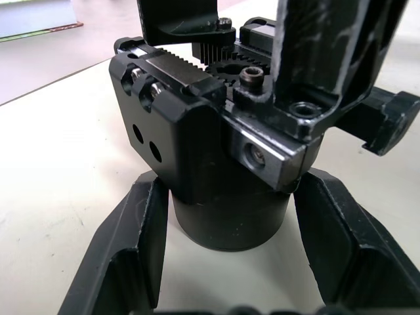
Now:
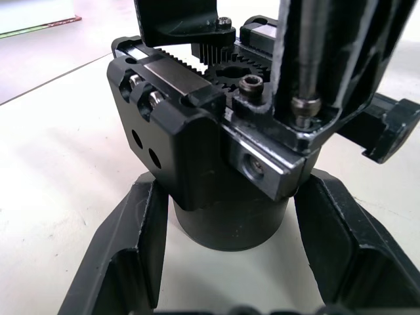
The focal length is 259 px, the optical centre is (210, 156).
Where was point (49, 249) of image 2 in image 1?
[45, 249]
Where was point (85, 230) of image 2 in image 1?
[82, 230]
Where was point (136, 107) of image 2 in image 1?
[137, 99]
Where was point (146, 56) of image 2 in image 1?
[148, 53]
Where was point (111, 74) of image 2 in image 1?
[113, 69]
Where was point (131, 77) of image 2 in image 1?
[133, 71]
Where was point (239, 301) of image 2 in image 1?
[238, 302]
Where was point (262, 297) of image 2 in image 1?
[262, 299]
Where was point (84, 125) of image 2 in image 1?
[84, 126]
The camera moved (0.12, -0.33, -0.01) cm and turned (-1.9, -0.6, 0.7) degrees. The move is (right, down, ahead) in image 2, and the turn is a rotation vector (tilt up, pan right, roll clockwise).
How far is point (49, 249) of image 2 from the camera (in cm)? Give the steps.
Match in image 1: (45, 249)
Lens distortion: small
With the camera's turn undone = (45, 249) rotated by (1.9, 0.6, -0.7) degrees = (52, 241)
Parallax in y = 241 - 249 = -8 px, too small to triangulate
Depth ≈ 10.4 cm
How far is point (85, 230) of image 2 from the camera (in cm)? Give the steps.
Match in image 1: (82, 230)
Lens distortion: small
With the camera's turn undone = (82, 230) rotated by (1.9, 0.6, -0.7) degrees = (87, 222)
Parallax in y = 222 - 230 = -8 px, too small to triangulate
Depth ≈ 10.9 cm
